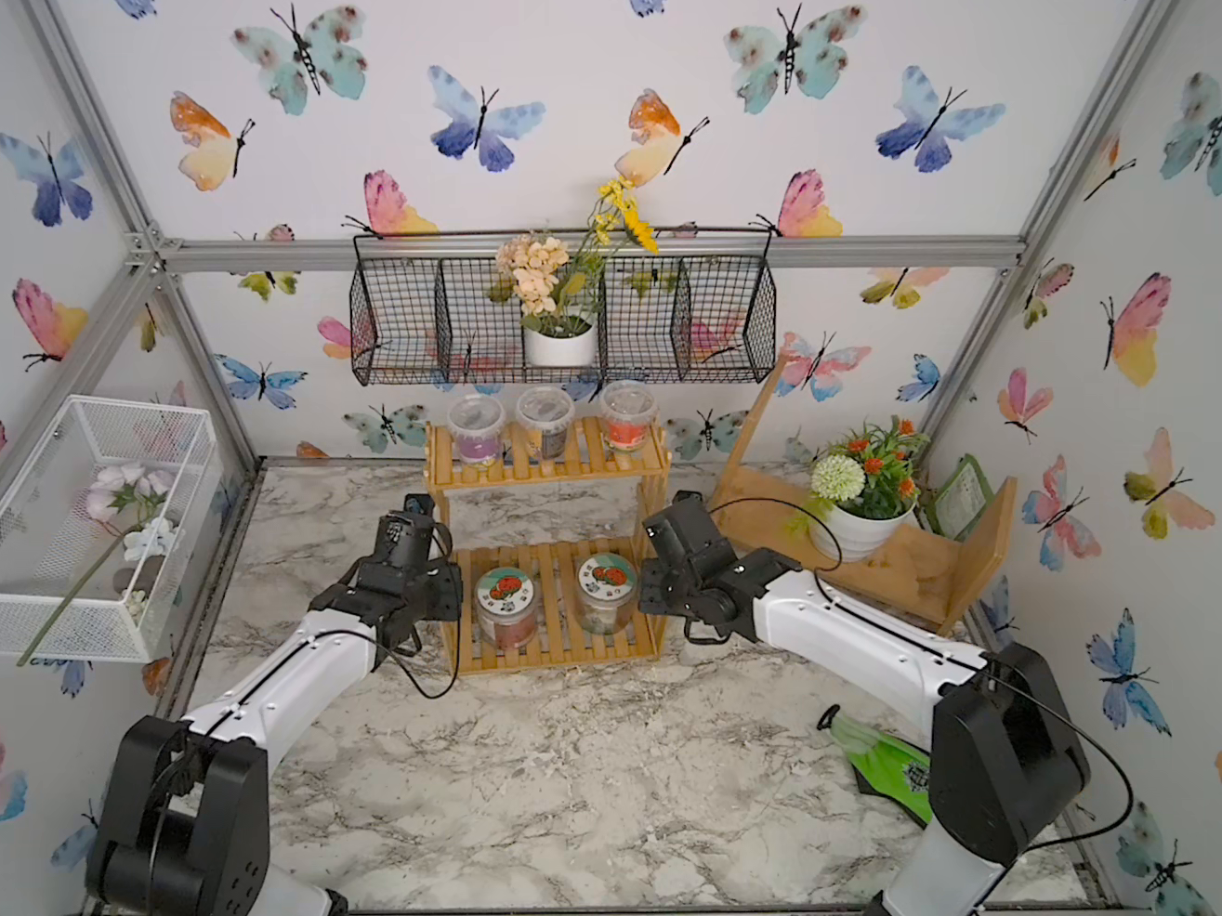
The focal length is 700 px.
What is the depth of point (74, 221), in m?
0.83
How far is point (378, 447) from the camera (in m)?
1.25
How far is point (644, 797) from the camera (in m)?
0.87
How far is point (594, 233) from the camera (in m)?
0.85
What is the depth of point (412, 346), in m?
1.03
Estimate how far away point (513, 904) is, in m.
0.79
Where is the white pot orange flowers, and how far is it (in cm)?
(863, 495), 91.4 cm
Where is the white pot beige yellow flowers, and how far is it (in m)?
(555, 281), 0.838 m
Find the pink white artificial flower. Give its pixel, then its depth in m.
(121, 496), 0.752 m
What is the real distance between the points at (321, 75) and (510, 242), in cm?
28.0
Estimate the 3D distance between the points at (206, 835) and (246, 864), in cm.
3.9
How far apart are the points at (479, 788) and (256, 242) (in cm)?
78.5
